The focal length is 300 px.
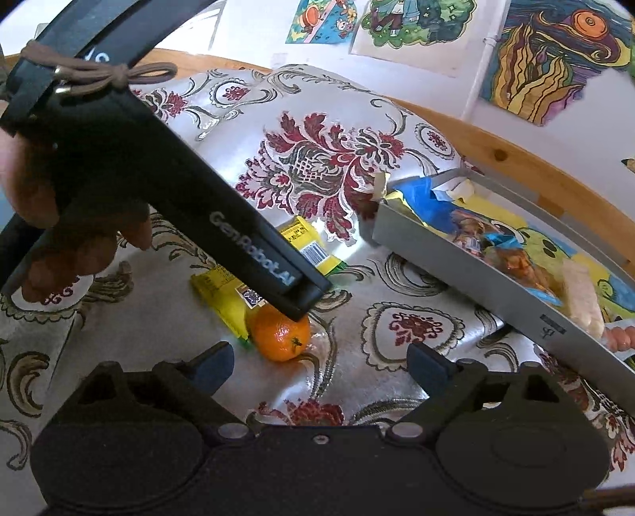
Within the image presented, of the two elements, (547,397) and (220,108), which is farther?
(220,108)

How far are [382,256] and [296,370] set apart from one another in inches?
5.54

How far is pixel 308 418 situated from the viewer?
149 millimetres

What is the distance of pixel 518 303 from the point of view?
0.578 feet

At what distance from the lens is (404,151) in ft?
1.040

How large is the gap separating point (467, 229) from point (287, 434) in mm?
255

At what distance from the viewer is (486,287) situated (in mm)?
194

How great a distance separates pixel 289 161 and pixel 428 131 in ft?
0.693

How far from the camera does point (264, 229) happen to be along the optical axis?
9.1cm

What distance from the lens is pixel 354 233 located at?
26.5cm

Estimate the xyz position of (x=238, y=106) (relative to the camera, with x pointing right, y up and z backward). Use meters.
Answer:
(-0.088, 0.178, -0.271)

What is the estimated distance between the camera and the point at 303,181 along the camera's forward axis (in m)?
0.269

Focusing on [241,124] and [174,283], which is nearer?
[174,283]

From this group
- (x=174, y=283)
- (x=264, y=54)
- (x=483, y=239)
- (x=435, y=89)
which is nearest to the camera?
(x=174, y=283)

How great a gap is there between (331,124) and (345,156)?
2.08 inches

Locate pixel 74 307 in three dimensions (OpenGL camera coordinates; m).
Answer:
(-0.162, -0.022, -0.143)

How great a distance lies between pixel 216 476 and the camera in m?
0.039

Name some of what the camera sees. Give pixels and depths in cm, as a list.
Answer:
- orange (280,334): 16.6 cm
- yellow bar (222,290): 18.3 cm
